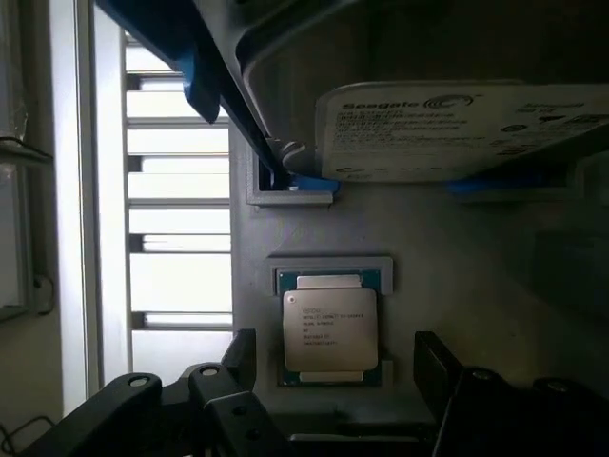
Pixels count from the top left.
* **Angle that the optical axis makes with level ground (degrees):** 85
